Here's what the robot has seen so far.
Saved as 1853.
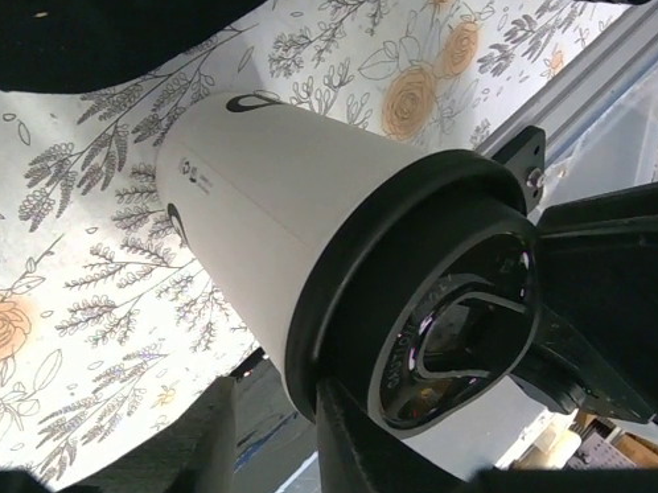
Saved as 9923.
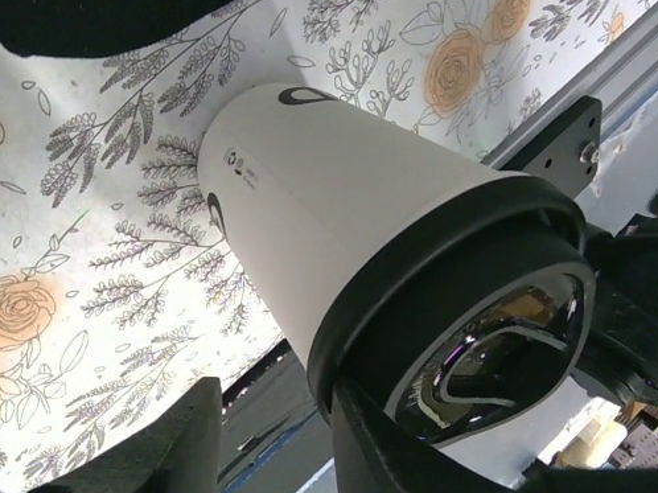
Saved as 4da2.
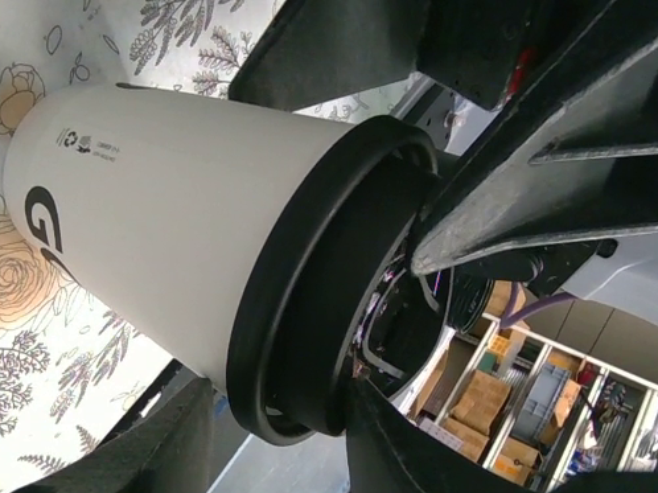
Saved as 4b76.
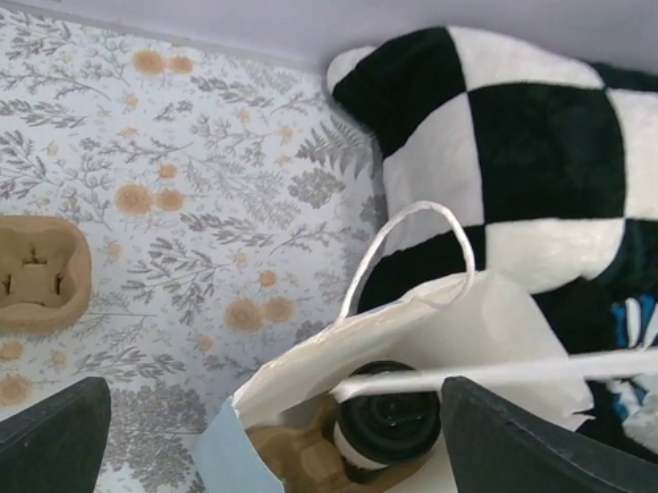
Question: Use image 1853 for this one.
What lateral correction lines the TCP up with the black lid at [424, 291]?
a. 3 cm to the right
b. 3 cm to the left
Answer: a. 3 cm to the right

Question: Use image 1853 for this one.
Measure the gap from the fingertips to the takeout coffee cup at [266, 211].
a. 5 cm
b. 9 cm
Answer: a. 5 cm

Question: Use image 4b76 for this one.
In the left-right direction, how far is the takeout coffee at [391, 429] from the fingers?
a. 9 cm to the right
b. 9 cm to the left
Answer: a. 9 cm to the right

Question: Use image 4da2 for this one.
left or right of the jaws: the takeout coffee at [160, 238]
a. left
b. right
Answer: a. left

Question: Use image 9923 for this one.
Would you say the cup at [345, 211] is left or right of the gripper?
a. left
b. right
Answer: b. right

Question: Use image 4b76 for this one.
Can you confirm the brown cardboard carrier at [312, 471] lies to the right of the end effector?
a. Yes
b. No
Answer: a. Yes

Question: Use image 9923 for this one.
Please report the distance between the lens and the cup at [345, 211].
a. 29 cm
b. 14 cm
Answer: b. 14 cm

